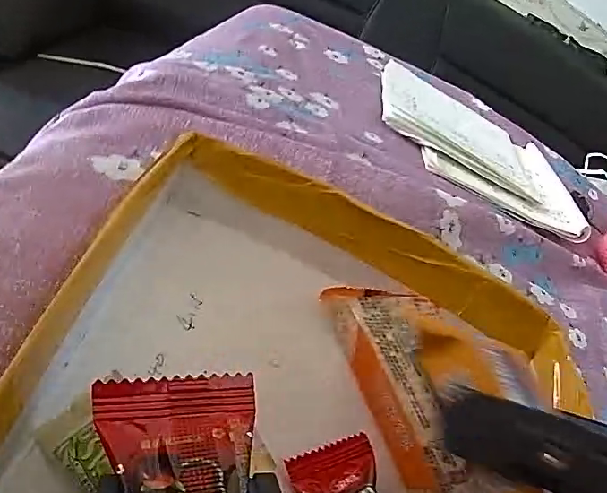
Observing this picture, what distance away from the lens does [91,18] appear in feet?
4.090

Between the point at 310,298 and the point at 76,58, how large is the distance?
3.473 feet

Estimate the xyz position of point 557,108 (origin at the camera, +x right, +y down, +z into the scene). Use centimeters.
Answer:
(73.0, -41.2, 142.6)

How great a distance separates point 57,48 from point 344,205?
42.39 inches

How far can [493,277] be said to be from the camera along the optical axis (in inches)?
10.91

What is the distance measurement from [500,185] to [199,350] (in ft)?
1.230

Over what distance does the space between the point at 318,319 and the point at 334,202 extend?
57 millimetres

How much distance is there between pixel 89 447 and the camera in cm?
14.2

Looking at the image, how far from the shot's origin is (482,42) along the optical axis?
1.380 meters

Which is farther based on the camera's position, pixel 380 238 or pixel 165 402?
pixel 380 238

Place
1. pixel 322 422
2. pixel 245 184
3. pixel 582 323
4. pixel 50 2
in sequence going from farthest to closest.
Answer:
1. pixel 50 2
2. pixel 582 323
3. pixel 245 184
4. pixel 322 422

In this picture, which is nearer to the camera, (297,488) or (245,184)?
(297,488)

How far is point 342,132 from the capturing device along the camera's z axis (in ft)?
1.355

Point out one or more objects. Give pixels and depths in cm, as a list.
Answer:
- tray [404, 249]: 27.2 cm
- red candy [175, 469]: 10.0 cm

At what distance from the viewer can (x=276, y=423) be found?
0.193m

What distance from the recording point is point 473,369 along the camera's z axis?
8.63 inches

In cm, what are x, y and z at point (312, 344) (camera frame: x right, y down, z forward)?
(0.4, 4.1, 23.2)

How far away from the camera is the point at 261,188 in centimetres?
26.0
